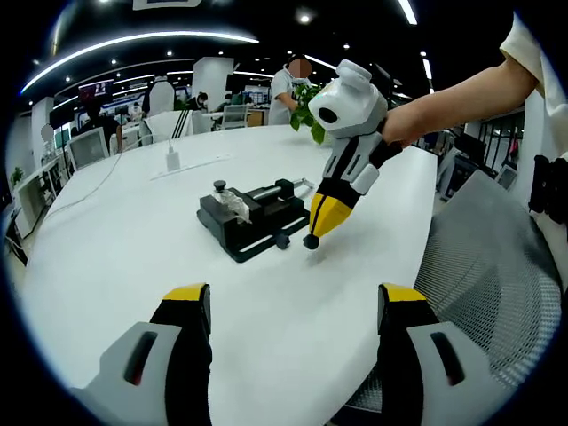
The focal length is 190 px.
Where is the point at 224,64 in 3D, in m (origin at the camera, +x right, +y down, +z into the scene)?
(-1.939, -4.202, 4.125)

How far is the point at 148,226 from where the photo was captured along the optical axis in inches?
9.67

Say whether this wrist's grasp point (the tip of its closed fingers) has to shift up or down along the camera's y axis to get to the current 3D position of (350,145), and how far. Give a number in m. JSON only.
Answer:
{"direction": "up", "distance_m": 0.135}

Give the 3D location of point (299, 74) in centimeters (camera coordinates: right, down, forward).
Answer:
(8.7, -129.5, 152.1)

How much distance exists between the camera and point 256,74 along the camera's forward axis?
16.013ft

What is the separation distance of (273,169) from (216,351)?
1.468ft

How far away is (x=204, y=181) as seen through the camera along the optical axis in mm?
408

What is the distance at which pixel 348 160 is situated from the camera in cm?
22.0

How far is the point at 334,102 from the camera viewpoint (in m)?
0.167

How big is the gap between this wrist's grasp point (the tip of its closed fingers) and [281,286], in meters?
0.081

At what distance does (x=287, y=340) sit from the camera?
13.6cm

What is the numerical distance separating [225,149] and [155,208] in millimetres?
441

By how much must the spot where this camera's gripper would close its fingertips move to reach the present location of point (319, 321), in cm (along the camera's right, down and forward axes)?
(2.5, 5.2, 3.9)

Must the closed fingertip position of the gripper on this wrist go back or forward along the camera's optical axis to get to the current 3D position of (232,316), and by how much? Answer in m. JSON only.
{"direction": "forward", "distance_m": 0.036}

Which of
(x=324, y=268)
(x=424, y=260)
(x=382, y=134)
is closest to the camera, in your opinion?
(x=382, y=134)

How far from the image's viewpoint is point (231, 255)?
0.217 meters

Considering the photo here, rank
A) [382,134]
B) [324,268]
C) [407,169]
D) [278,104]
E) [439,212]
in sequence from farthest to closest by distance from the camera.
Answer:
[278,104]
[407,169]
[439,212]
[324,268]
[382,134]

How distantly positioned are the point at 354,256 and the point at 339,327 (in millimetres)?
108

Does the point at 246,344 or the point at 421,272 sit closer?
the point at 246,344

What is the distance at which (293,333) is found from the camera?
143 millimetres

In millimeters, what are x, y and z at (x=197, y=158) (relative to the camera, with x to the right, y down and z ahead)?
(-311, -161, 559)

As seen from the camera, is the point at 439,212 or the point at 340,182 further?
the point at 439,212

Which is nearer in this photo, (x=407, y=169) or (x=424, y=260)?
(x=424, y=260)

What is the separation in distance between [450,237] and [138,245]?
50.3 centimetres

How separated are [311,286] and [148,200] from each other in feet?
1.180

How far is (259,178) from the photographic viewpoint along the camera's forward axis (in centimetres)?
43.8

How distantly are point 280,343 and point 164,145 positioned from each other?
1.003 metres
